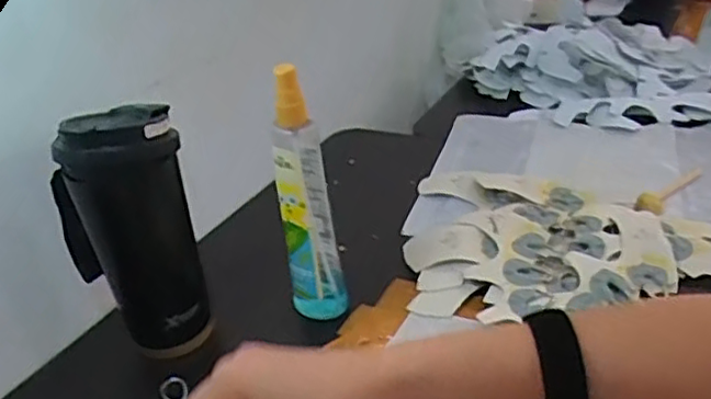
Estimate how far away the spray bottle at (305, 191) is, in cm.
55.6
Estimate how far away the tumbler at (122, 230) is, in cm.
54.7
